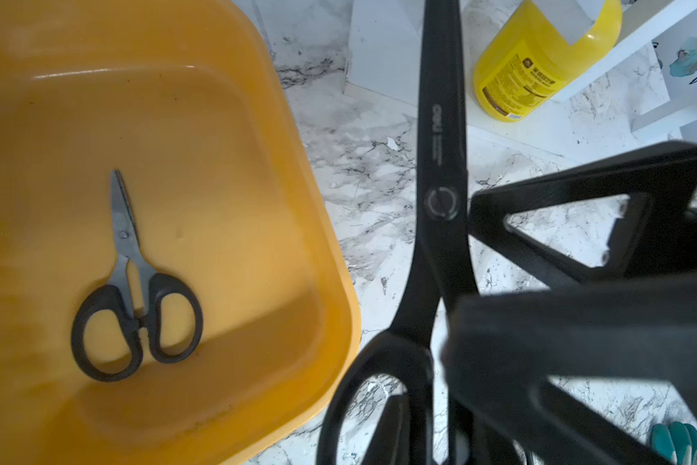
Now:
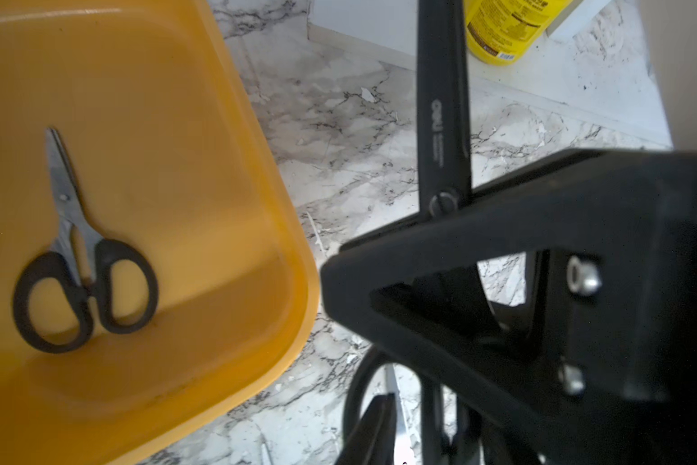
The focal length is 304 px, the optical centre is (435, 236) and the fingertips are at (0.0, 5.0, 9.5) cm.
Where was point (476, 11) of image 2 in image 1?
[491, 79]
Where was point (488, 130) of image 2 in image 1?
[495, 176]
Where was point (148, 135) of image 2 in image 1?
[200, 177]
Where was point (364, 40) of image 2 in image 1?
[391, 95]
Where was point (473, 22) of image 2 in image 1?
[488, 87]
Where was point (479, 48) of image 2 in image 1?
[491, 108]
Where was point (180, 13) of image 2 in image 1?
[239, 72]
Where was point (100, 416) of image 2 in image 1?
[144, 443]
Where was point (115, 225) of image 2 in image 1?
[166, 259]
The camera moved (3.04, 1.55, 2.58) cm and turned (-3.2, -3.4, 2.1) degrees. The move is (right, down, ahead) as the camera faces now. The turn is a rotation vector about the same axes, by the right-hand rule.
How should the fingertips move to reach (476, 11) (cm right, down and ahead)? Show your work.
In image 1: (491, 79)
Lens distortion: small
Without the rotation = (491, 79) rotated by (3.2, 3.4, -2.1) degrees = (506, 52)
Parallax in y = 52 - 11 = 41 px
Pixels from centre = 52 - 236 = -184 px
Depth = (focal length * move down - pixels from centre * move ahead) / parallax = (304 * 1.55 - (-184) * 2.58) / 41 = (471.2 - (-474.72)) / 41 = 945.92 / 41 = 23.1 cm
Right of the camera: about 3.1 cm
Down from the camera: about -16.1 cm
Offset = (right, down, depth) - fingertips = (3.1, -16.1, 23.1) - (0.0, 5.0, 9.5) = (3.1, -21.1, 13.6) cm
Is that point where the fingertips would close? no
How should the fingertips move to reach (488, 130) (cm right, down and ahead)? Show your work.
In image 1: (495, 176)
Lens distortion: small, but non-square pixels can throw off triangulation
Estimated depth: about 29.9 cm
Right of the camera: about 5.2 cm
Down from the camera: about -9.8 cm
Offset = (right, down, depth) - fingertips = (5.2, -9.8, 29.9) - (0.0, 5.0, 9.5) = (5.2, -14.8, 20.4) cm
Is that point where the fingertips would close? no
